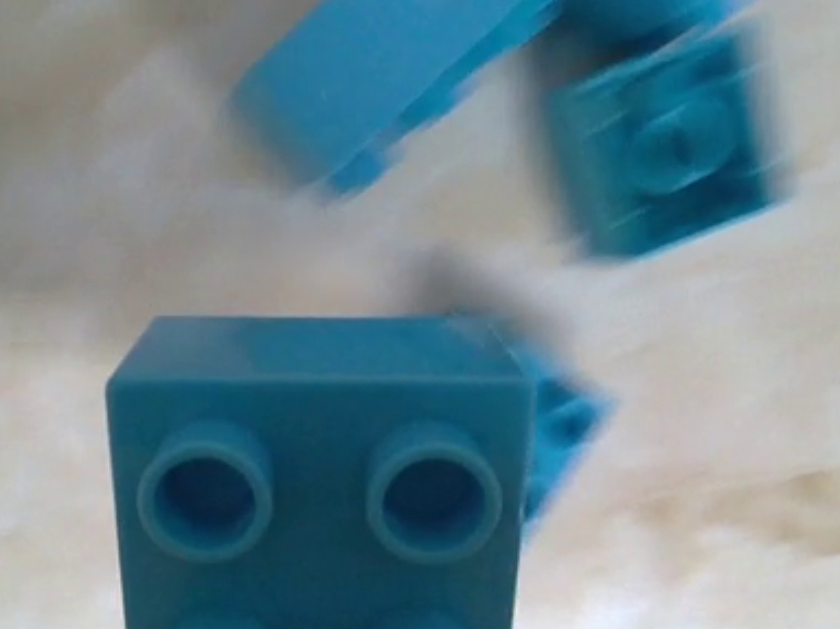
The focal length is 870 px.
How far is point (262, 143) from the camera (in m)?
0.154
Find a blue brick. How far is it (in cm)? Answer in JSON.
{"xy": [661, 139], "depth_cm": 14.6}
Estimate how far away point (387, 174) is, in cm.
15.9
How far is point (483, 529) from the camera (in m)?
0.063
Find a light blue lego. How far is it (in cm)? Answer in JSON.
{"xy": [319, 476], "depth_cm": 6.5}
